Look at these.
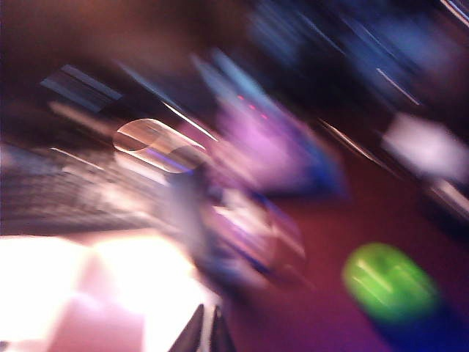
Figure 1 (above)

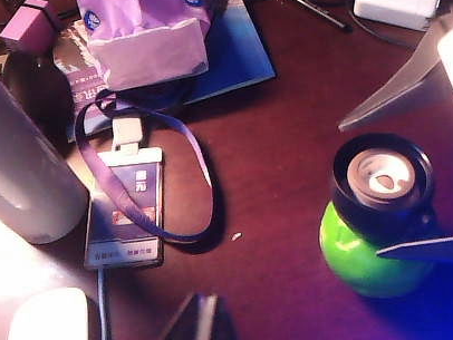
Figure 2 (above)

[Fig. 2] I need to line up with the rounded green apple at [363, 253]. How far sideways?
0.078 metres right, roughly.
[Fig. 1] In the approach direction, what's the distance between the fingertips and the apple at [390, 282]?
Something like 0.192 metres.
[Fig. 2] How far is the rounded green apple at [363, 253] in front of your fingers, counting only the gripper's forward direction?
Roughly 0.175 metres.
